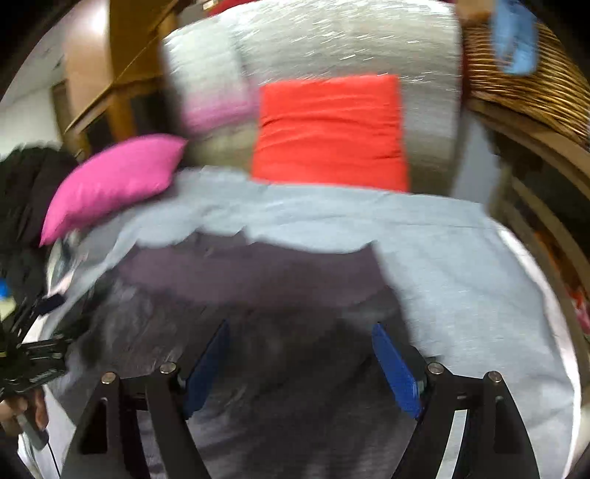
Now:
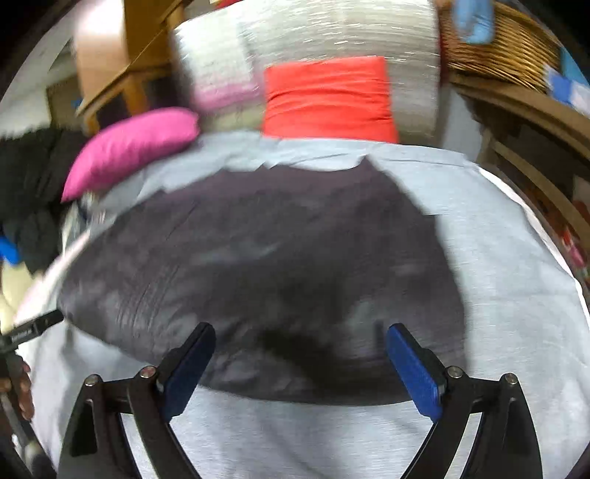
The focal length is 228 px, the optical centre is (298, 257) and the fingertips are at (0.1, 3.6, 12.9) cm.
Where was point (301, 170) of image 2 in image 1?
[288, 250]
